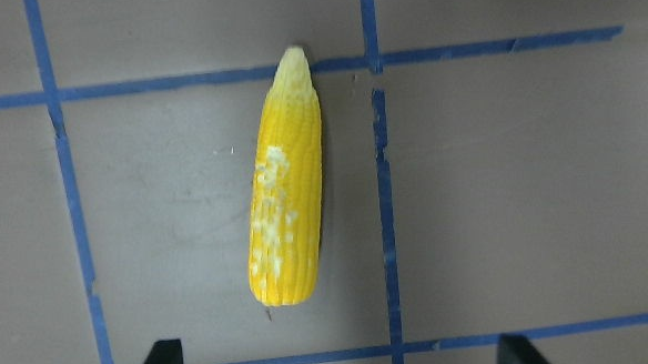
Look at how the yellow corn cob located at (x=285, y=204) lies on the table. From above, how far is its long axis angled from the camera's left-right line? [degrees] 88
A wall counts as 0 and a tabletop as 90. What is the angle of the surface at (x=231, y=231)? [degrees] 90
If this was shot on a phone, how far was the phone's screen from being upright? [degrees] 74
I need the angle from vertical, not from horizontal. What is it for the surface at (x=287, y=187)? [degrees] 79
